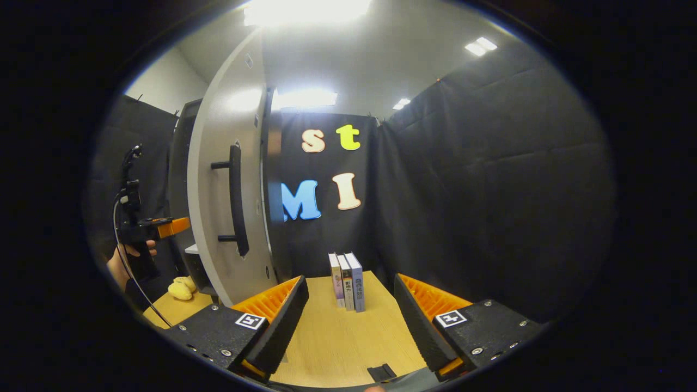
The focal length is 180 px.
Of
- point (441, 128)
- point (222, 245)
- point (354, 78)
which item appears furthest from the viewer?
point (354, 78)

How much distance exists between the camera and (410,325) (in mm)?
85

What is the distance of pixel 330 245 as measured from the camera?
3.637ft

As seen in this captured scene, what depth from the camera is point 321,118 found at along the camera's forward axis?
4.206 feet

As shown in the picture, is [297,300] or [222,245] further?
[222,245]

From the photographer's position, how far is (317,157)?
1.216 m

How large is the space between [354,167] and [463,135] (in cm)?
80.4

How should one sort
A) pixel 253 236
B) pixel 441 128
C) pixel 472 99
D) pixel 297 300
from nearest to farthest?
pixel 297 300 → pixel 253 236 → pixel 472 99 → pixel 441 128

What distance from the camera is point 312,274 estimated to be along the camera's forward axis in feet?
3.450

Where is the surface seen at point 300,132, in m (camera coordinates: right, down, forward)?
(-0.370, -0.597, 1.216)

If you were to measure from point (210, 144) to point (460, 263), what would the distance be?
35.19 inches

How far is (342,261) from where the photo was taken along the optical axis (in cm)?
59.0

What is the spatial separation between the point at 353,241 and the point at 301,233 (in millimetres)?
349

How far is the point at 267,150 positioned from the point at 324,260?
2.915 feet

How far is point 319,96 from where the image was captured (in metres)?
2.377

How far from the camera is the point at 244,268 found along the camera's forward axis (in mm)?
228

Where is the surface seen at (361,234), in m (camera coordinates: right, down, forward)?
(0.092, 0.267, 1.149)

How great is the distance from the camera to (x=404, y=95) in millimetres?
2255

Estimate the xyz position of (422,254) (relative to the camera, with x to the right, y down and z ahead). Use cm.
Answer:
(39.8, 33.0, 82.8)

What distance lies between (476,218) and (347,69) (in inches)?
95.92

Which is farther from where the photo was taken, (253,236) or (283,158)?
(283,158)

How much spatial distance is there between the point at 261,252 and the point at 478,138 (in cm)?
87.8

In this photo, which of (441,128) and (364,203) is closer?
(441,128)
